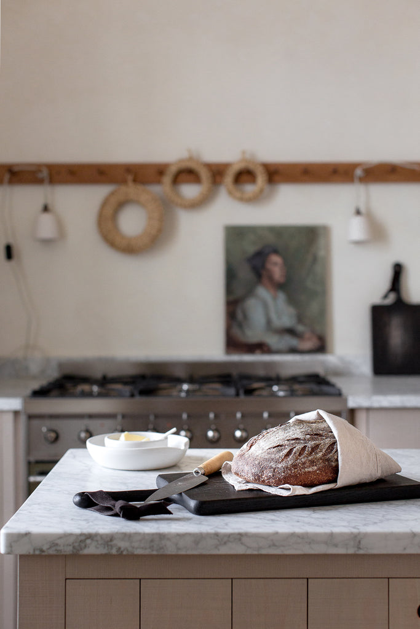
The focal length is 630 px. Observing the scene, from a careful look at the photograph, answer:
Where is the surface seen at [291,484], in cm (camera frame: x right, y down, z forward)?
(15, 31, 115)

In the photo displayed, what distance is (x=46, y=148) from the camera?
10.6 ft

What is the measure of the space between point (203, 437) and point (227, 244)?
1120 millimetres

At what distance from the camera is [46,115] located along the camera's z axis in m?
3.22

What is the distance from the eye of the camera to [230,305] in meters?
3.21

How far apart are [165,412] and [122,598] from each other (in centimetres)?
147

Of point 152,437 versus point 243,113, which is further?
point 243,113

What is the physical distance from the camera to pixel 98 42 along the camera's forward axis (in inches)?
127

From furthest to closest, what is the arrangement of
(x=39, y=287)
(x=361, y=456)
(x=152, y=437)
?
(x=39, y=287) > (x=152, y=437) > (x=361, y=456)

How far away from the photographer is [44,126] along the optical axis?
3.22 metres

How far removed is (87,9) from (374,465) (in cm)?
291

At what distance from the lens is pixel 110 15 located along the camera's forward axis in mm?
3225

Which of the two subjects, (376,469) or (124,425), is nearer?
(376,469)

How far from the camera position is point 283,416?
2.51 metres

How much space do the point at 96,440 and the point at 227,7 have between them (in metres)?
2.60

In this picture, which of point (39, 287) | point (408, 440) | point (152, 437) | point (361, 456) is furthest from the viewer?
point (39, 287)

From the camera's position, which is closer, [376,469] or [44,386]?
[376,469]

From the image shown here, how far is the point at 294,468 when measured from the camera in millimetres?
1150

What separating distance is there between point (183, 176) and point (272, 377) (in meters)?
1.12

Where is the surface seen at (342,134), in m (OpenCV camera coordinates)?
(0.69, -0.94, 3.25)

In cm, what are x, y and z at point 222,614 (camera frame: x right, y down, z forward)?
(2, 50, 105)

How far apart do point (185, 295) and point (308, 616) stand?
229cm

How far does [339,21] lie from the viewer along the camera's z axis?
3.23m
